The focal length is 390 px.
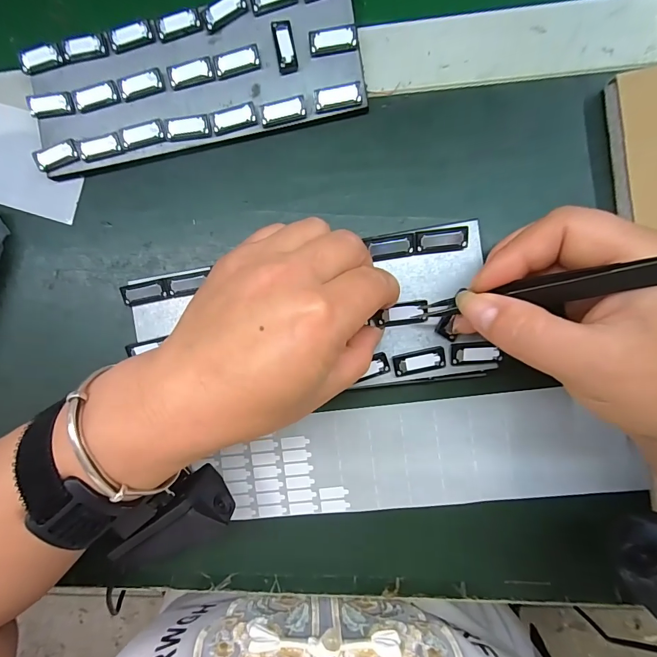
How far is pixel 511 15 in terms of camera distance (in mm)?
244

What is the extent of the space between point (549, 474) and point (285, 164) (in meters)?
0.234

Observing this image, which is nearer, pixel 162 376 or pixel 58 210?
pixel 162 376

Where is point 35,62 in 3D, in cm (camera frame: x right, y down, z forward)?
(-17.8, -16.0, 23.3)

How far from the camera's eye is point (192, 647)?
0.187 meters

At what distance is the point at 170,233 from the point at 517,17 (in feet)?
0.765

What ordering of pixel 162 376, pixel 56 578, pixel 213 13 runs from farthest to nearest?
1. pixel 213 13
2. pixel 56 578
3. pixel 162 376

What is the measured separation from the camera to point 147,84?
0.233 m

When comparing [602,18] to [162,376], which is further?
[602,18]

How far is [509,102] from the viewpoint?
9.54 inches

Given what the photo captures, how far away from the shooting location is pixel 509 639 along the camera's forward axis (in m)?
0.323

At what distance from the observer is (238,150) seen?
9.46 inches

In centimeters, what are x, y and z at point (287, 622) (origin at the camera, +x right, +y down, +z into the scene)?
(-2.3, 16.5, 20.9)

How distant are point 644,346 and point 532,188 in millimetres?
123

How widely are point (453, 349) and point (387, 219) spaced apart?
0.084m

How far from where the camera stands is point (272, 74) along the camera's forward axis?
23.8cm

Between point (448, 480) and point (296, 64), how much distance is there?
256 millimetres

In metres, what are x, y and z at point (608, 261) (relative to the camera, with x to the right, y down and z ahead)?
(0.102, -0.024, 0.158)

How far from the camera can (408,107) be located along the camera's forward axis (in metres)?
0.240

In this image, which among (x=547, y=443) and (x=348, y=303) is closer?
(x=348, y=303)

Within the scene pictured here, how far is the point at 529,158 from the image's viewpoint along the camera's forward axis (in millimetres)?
242

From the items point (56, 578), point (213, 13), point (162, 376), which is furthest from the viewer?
point (213, 13)

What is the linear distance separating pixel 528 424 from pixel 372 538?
178mm
